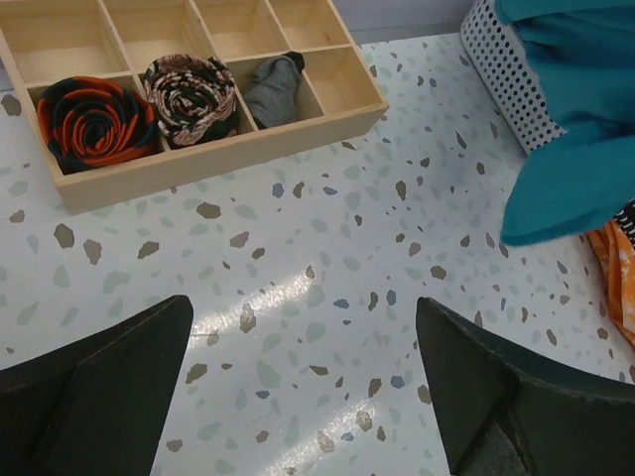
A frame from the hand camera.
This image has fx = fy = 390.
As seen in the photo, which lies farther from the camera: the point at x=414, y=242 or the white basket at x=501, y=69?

The white basket at x=501, y=69.

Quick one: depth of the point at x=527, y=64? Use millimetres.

490 millimetres.

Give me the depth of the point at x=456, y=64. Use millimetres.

560 millimetres.

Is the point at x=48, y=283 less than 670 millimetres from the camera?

Yes.

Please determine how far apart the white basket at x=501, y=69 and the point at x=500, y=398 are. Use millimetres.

561 millimetres.

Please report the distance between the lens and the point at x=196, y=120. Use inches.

11.7 inches.

